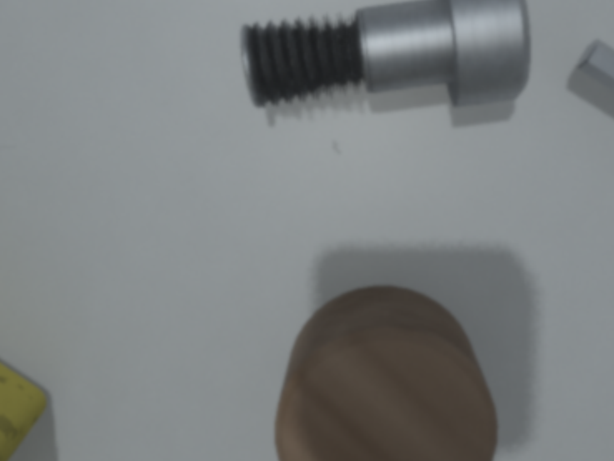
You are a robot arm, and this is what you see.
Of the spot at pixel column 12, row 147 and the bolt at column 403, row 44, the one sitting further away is the spot at pixel column 12, row 147.
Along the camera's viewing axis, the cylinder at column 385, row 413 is 9.8 centimetres out.
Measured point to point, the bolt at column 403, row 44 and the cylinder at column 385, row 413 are 4.9 centimetres apart.
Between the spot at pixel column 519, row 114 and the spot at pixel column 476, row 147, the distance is 0.8 centimetres.
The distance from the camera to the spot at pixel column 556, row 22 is 10.7 centimetres.
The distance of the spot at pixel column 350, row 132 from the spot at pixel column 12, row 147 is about 5.2 centimetres.
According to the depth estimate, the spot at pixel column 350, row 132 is 11.3 centimetres from the camera.
